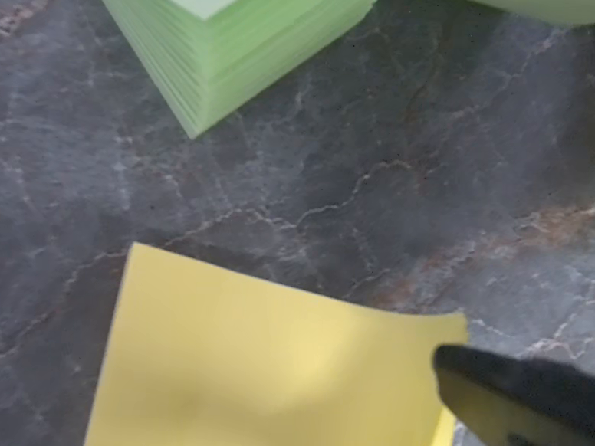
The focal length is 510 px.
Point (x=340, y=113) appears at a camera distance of 14cm.
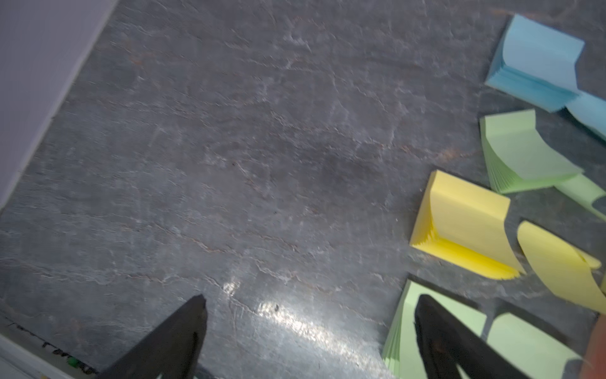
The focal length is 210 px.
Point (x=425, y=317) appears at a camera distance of 9cm.
